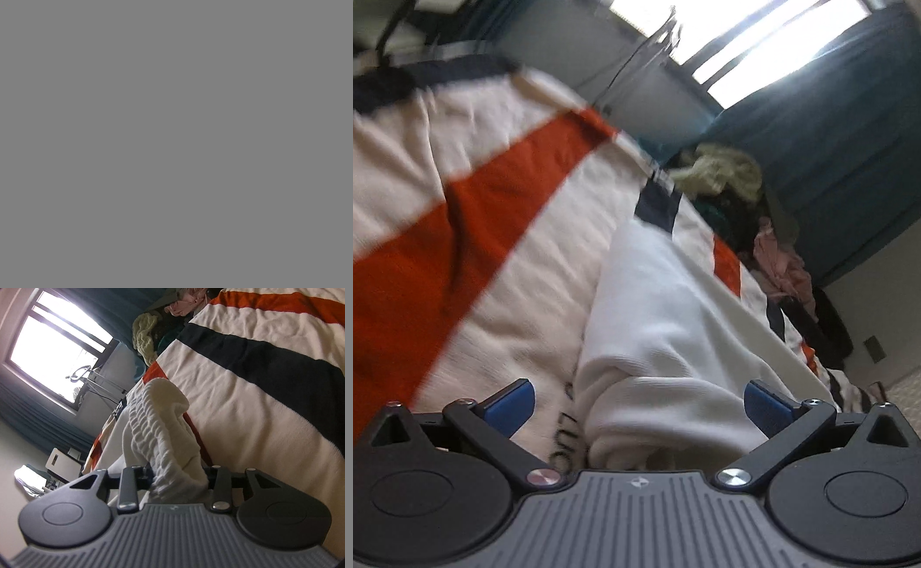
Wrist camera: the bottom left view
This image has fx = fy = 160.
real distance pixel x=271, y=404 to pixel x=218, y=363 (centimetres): 17.8
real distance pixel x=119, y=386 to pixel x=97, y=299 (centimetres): 100.0
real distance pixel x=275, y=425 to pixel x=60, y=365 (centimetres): 216.0
